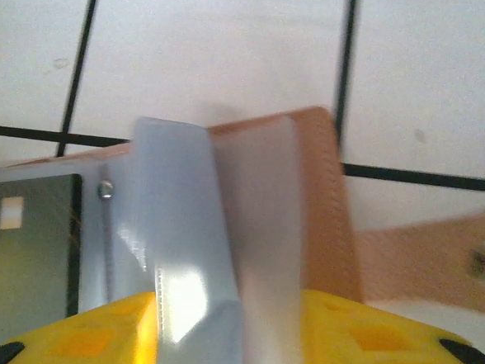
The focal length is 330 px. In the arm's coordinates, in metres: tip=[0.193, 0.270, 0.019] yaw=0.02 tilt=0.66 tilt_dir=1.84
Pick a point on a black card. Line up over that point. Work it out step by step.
Black card: pixel (15, 252)
Where the gripper would land: (231, 307)
Error right in the image ≈ -0.073 m
Error up in the image ≈ 0.016 m
Image right, in the arm's axes = (cos(yaw), sin(yaw)) = (cos(0.02), sin(0.02)) = (1.000, 0.020)
Image up, in the arm's axes = (-sin(yaw), cos(yaw)) = (-0.020, 1.000)
Move = error right × image right + error up × image up = -0.073 × (1.000, 0.020) + 0.016 × (-0.020, 1.000) = (-0.073, 0.015) m
Target = tip + move = (0.193, 0.270) + (-0.073, 0.015) = (0.120, 0.285) m
Length of the move = √((-0.073)² + 0.015²) = 0.075 m
Lined up before moving (within 0.02 m)? 0.075 ≥ 0.02, so no
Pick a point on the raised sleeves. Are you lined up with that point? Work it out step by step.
Raised sleeves: pixel (180, 219)
Where the gripper would land: (231, 307)
Error right in the image ≈ -0.014 m
Error up in the image ≈ 0.026 m
Image right, in the arm's axes = (cos(yaw), sin(yaw)) = (cos(0.02), sin(0.02)) = (1.000, 0.020)
Image up, in the arm's axes = (-sin(yaw), cos(yaw)) = (-0.020, 1.000)
Move = error right × image right + error up × image up = -0.014 × (1.000, 0.020) + 0.026 × (-0.020, 1.000) = (-0.015, 0.026) m
Target = tip + move = (0.193, 0.270) + (-0.015, 0.026) = (0.178, 0.296) m
Length of the move = √((-0.015)² + 0.026²) = 0.030 m
Lined up (within 0.02 m)? 0.030 ≥ 0.02, so no
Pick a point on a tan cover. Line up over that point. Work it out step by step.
Tan cover: pixel (320, 203)
Where the gripper would land: (231, 307)
Error right in the image ≈ 0.029 m
Error up in the image ≈ 0.030 m
Image right, in the arm's axes = (cos(yaw), sin(yaw)) = (cos(0.02), sin(0.02)) = (1.000, 0.020)
Image up, in the arm's axes = (-sin(yaw), cos(yaw)) = (-0.020, 1.000)
Move = error right × image right + error up × image up = 0.029 × (1.000, 0.020) + 0.030 × (-0.020, 1.000) = (0.028, 0.031) m
Target = tip + move = (0.193, 0.270) + (0.028, 0.031) = (0.221, 0.301) m
Length of the move = √(0.028² + 0.031²) = 0.042 m
Lined up before moving (within 0.02 m)? 0.042 ≥ 0.02, so no
